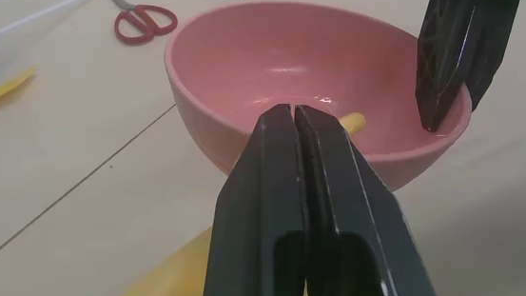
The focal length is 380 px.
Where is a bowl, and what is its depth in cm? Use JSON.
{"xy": [297, 60], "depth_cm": 22.2}
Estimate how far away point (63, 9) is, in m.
0.526
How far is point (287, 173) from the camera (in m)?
0.065
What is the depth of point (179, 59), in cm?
17.3
